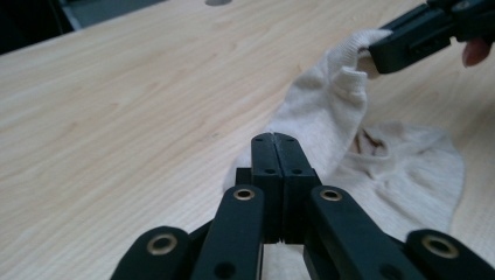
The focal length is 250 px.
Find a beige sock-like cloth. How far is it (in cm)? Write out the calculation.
Location: (401, 176)
Opposite edges: (311, 68), (457, 197)
Apparent size = sqrt((457 - 311)^2 + (197 - 68)^2) = 195 px
True size: about 13.2 cm
Distance from the camera = focal length * true size / apparent size = 250 * 13.2 / 195 = 16.9 cm
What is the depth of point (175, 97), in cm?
26.7
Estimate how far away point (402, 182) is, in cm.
17.6
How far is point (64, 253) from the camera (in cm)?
16.2
